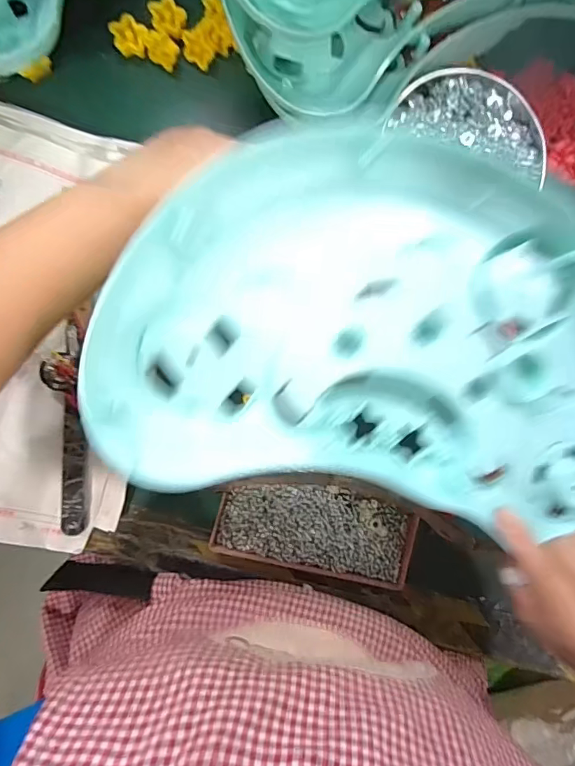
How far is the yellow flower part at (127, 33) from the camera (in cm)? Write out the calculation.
Opposite edges: (127, 13), (127, 58)
Physical size ≈ 3.5 cm
Size in the image = 58 - 13 = 45 px
Focal length ≈ 460 px
Depth = focal length · physical size / size in the image = 460 · 3.5 / 45 = 35.8 cm
